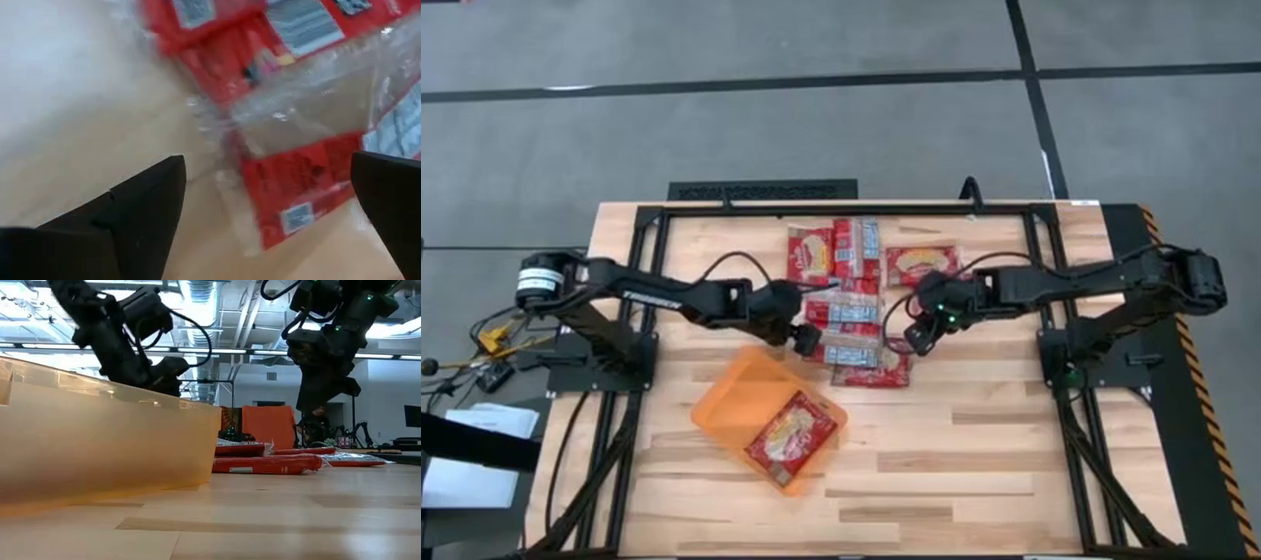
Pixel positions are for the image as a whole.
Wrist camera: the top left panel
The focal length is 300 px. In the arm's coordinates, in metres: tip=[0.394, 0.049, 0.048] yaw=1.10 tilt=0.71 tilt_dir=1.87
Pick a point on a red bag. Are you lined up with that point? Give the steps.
Red bag: at (298, 181)
Spot straight below the gripper: (249, 166)
Gap right in the image: about 0.019 m
Gap up in the image: about -0.007 m
Image right, in the arm's axes = (cos(yaw), sin(yaw)) = (cos(1.10), sin(1.10)) = (0.454, 0.891)
Image up, in the arm's axes = (-sin(yaw), cos(yaw)) = (-0.891, 0.454)
Move = gap right * image right + gap up * image up = 0.019 * (0.454, 0.891) + (-0.007) * (-0.891, 0.454) = (0.015, 0.014) m
Goal = tip + move = (0.394, 0.049) + (0.015, 0.014) = (0.409, 0.063) m
Length of the move = sqrt(0.015^2 + 0.014^2) = 0.021 m
Lined up (within 0.02 m)? 0.021 >= 0.02, so no
